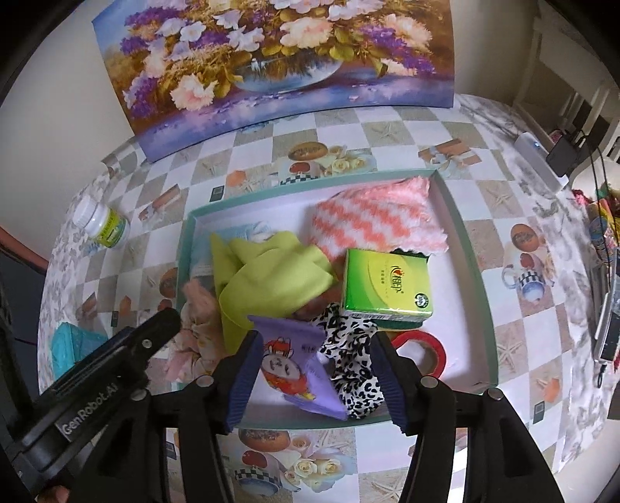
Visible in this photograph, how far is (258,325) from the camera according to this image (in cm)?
16.2

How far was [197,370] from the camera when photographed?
6.73 inches

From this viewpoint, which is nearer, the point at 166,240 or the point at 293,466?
the point at 293,466

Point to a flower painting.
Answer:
[271,65]

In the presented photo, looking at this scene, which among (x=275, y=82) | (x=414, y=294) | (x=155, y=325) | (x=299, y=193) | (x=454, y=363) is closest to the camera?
(x=155, y=325)

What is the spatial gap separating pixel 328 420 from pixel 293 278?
0.409 ft

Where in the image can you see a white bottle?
(103, 224)

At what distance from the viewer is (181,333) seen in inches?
7.15

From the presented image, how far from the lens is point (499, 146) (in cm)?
25.7

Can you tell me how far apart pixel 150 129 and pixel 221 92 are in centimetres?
15.9

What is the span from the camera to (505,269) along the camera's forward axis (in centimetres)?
20.1

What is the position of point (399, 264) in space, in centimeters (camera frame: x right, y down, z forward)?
(6.1, -0.5, 16.3)

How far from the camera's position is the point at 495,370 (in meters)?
0.150

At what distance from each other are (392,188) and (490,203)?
0.140m

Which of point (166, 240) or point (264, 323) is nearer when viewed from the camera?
point (264, 323)

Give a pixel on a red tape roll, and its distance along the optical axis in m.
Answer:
[422, 352], 0.190 m

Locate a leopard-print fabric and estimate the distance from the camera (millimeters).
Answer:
(357, 364), 166 millimeters

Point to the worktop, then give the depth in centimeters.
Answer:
(503,201), 22.7 centimeters

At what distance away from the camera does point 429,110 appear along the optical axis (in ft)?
0.968

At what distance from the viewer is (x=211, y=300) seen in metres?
0.173

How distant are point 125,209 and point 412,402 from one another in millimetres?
496

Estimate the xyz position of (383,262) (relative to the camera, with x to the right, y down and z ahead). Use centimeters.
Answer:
(4.9, -0.7, 16.4)

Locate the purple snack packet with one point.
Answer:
[298, 371]
